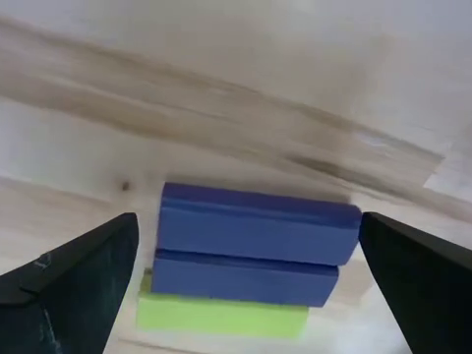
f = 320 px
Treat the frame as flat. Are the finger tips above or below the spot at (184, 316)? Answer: Above.
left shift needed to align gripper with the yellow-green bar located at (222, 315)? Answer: yep
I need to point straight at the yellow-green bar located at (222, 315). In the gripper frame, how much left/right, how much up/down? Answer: 1.2 cm to the left, 5.3 cm down.
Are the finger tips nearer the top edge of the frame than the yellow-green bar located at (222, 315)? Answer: Yep.
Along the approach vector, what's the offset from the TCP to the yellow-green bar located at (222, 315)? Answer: 1.6 cm.
